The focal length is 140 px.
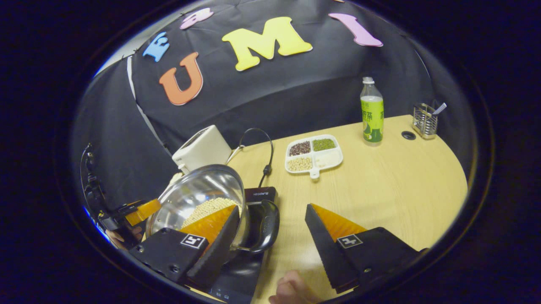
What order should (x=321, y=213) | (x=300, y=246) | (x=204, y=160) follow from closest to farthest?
(x=321, y=213)
(x=300, y=246)
(x=204, y=160)

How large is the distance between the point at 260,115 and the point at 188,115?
0.40m

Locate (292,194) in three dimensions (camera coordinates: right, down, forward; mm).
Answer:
(48, 102, 298)

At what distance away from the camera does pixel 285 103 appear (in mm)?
547

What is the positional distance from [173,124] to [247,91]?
488mm

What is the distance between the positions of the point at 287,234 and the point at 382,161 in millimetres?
299

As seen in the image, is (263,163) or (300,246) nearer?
(300,246)

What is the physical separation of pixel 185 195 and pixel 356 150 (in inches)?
18.31

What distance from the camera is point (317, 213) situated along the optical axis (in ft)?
0.39

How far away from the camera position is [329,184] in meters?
0.28

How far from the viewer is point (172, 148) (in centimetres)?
70.7

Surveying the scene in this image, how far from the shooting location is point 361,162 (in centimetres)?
29.0

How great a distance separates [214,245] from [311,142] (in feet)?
1.32

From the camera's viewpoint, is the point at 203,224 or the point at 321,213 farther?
the point at 321,213

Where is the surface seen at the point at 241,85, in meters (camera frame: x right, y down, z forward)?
(-0.130, -0.351, 0.518)

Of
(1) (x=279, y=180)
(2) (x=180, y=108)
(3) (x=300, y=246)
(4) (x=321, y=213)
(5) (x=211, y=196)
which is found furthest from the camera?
(2) (x=180, y=108)

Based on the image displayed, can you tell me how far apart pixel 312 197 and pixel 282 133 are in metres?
0.43

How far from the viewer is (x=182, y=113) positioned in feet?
1.95

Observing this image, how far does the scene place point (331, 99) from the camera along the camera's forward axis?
49.7 cm

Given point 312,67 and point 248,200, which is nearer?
point 248,200

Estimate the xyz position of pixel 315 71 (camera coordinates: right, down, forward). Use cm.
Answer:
(18.0, -39.5, 43.4)

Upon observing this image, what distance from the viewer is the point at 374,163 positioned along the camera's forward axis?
267 mm

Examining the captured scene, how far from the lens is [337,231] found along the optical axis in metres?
0.08
